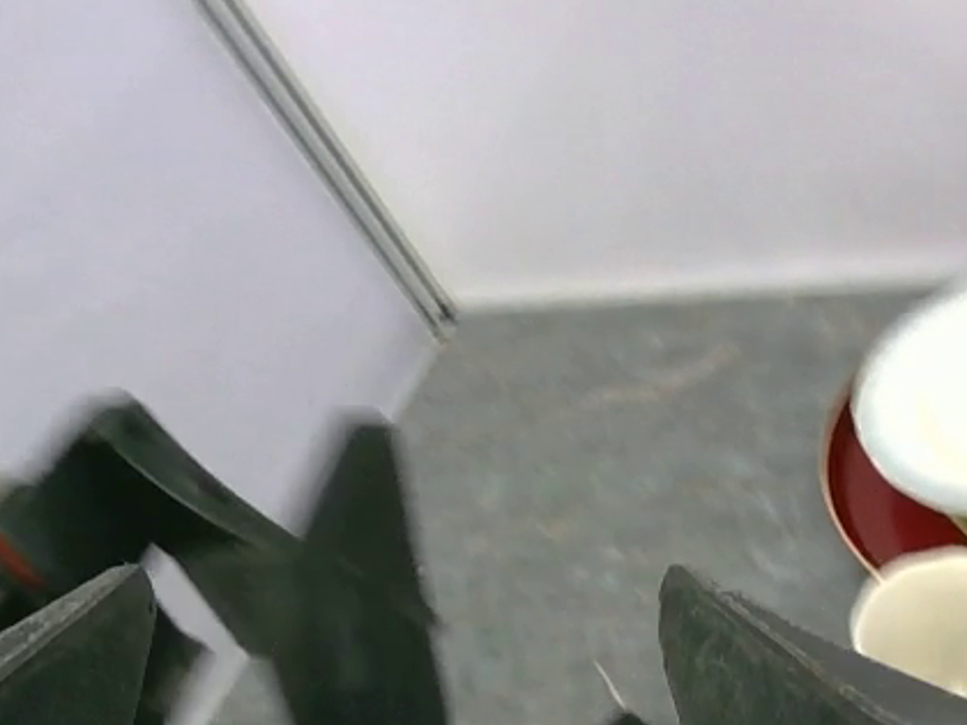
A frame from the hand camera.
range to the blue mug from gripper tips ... 37.1 cm
